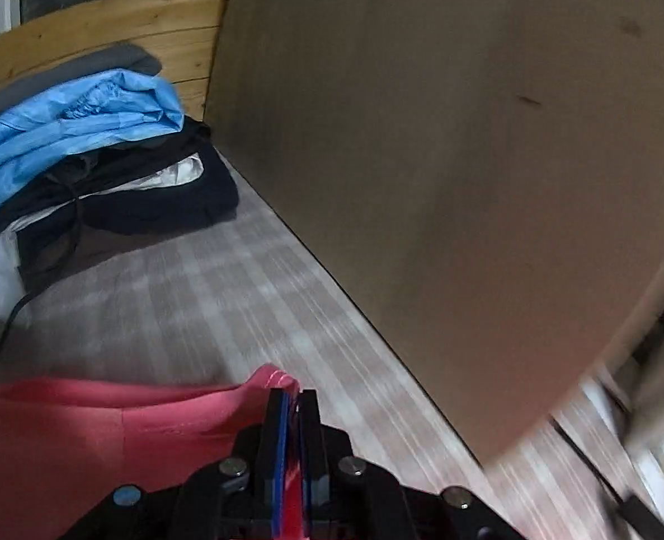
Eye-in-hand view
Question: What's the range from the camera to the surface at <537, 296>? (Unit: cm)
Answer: Its depth is about 11.7 cm.

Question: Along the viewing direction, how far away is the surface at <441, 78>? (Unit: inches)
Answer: About 5.4 in.

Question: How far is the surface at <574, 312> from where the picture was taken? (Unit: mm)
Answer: Its depth is about 104 mm.

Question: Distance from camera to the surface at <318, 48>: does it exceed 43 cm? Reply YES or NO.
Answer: NO

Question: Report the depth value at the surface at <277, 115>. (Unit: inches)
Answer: That's 10.2 in.

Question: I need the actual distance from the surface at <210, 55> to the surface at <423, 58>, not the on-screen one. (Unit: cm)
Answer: About 39.9 cm, straight-line.

